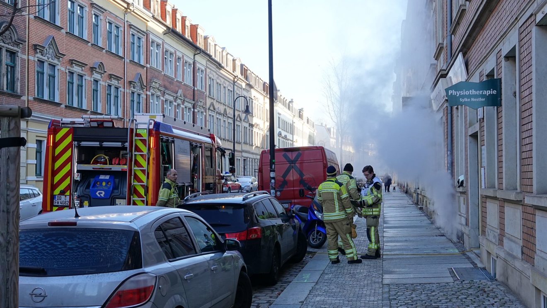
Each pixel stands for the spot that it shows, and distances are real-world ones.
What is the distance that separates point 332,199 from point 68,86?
69.2ft

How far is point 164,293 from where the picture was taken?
4469 mm

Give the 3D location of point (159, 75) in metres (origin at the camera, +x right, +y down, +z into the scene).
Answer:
(-7.54, -5.20, 39.53)

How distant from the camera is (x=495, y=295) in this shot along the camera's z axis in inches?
300

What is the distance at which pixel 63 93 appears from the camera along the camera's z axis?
90.9 ft

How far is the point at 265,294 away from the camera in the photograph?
8.59 metres

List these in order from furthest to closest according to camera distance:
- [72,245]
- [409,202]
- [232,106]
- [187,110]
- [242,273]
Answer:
1. [232,106]
2. [187,110]
3. [409,202]
4. [242,273]
5. [72,245]

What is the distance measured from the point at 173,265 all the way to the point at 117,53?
100ft

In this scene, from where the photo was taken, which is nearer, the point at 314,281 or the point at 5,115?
the point at 5,115

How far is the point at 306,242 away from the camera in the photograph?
1188 centimetres

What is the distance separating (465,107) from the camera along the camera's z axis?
12.5m

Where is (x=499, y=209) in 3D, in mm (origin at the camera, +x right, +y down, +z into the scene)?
(3288, 800, 8688)

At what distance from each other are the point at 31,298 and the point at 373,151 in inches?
950

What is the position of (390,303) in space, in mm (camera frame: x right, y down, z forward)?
(1458, 1851, 7426)

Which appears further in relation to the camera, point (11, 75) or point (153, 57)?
point (153, 57)

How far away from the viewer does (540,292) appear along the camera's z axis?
20.9 ft

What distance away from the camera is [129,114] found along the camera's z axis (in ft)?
115

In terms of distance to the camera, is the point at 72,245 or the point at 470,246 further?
the point at 470,246

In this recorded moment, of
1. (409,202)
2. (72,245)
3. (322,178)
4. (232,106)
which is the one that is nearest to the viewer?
(72,245)

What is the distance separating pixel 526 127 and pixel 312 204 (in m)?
6.91

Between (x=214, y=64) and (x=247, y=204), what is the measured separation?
45.4 metres

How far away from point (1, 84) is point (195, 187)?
11.8 metres

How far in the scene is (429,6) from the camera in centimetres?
2339
